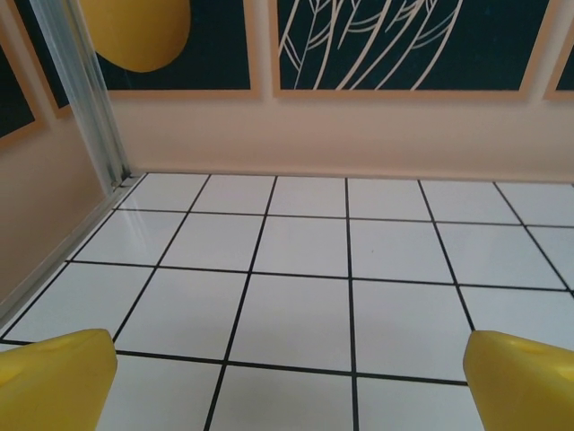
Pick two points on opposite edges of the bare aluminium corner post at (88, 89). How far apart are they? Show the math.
Real size ≈ 5.5 cm
Endpoints: (67, 98), (105, 83)
Size in pixels = sqrt((105 - 67)^2 + (98 - 83)^2) = 41 px
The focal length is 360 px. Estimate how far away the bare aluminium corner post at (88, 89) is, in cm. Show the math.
Distance from the camera = focal length * real size / size in pixels = 360 * 5.5 / 41 = 48.3 cm
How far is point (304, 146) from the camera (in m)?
0.530
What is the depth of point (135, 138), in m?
0.558
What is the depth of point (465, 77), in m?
0.449
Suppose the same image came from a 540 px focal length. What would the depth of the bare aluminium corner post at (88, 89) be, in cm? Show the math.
Distance from the camera = focal length * real size / size in pixels = 540 * 5.5 / 41 = 72.4 cm
